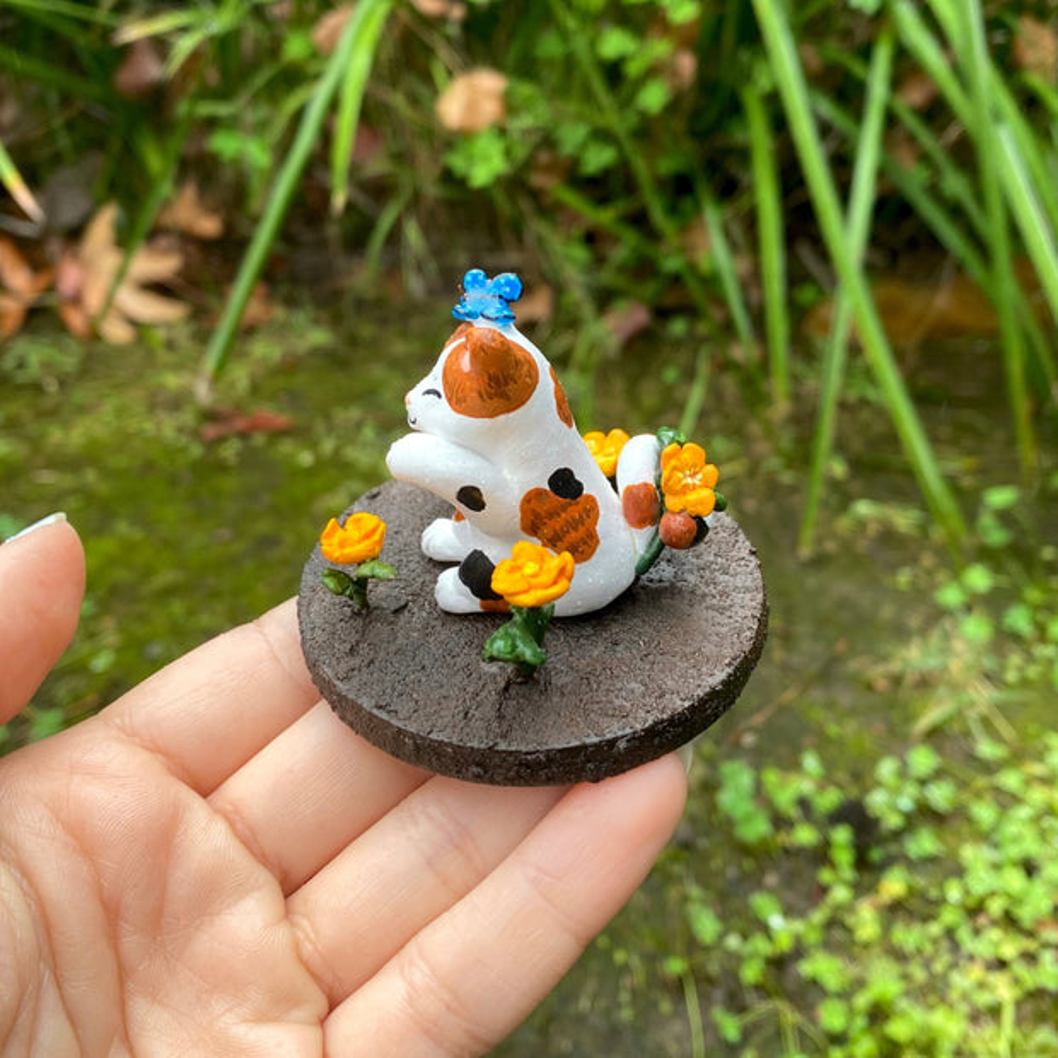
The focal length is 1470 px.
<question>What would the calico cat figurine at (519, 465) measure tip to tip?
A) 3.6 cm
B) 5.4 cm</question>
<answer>B</answer>
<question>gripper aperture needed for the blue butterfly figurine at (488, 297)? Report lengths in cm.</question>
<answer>1.1 cm</answer>
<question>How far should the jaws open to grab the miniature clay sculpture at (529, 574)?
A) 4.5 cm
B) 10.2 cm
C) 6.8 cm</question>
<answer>C</answer>
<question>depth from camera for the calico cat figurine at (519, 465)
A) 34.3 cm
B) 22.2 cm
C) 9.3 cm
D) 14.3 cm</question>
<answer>B</answer>
